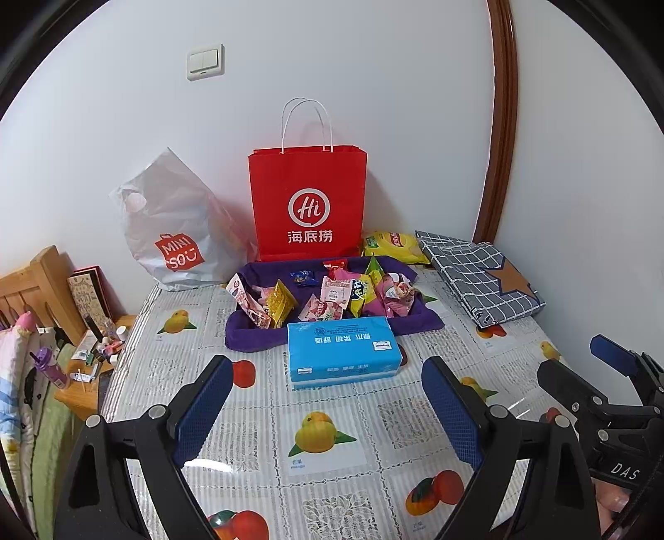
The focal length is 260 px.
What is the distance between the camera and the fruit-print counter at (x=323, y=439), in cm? approx. 28.7 cm
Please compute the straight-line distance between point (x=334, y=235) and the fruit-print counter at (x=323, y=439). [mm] approx. 399 mm
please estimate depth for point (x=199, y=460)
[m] approx. 0.245 m
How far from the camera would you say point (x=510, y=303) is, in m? approx. 0.469 m
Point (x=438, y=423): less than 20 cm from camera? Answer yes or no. no
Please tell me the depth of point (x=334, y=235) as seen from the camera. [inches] approx. 21.3 in
